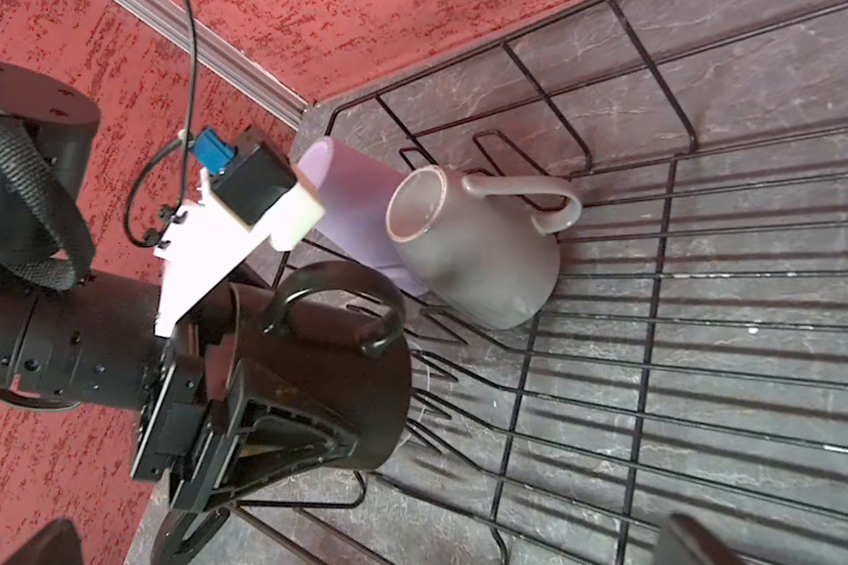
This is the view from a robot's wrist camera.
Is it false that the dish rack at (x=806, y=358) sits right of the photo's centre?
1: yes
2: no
2
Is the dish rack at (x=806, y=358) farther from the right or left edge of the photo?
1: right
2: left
2
